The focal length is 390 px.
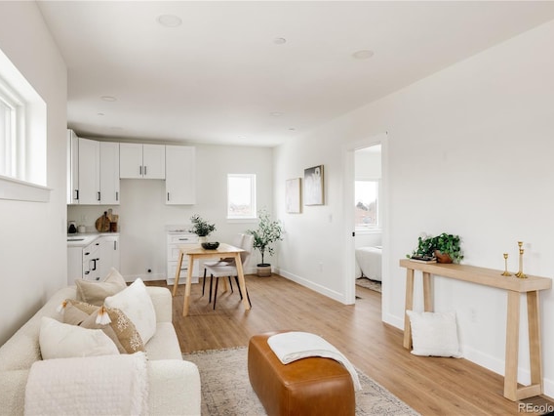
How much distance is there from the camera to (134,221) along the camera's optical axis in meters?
6.67

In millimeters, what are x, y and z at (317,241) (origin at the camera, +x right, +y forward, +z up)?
(611, 5889, -509)

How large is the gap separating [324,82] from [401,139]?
982 millimetres

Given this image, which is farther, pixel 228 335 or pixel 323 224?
pixel 323 224

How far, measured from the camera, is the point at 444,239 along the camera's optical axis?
3.31 m

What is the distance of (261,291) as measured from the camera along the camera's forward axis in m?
5.85

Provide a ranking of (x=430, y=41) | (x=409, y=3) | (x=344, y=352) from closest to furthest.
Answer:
(x=409, y=3) < (x=430, y=41) < (x=344, y=352)

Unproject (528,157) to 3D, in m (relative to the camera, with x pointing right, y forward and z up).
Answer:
(1.76, 2.76, 0.35)

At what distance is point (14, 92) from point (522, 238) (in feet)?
11.1

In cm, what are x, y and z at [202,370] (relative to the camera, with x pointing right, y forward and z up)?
(-57, 296, -124)

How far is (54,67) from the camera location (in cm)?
275

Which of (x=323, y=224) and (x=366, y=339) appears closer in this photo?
(x=366, y=339)

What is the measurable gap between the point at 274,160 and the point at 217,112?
9.25 ft

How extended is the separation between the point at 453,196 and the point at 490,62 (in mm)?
1090

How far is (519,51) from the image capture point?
2.80 m

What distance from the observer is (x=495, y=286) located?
8.85 feet

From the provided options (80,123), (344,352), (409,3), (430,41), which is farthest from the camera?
(80,123)

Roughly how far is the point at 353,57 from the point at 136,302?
8.05 ft

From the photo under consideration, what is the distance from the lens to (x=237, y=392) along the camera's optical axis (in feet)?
8.61

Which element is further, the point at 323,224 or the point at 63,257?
the point at 323,224

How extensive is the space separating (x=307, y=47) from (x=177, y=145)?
4.28 m

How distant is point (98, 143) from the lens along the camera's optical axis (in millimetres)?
6131

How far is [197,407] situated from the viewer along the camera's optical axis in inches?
56.4
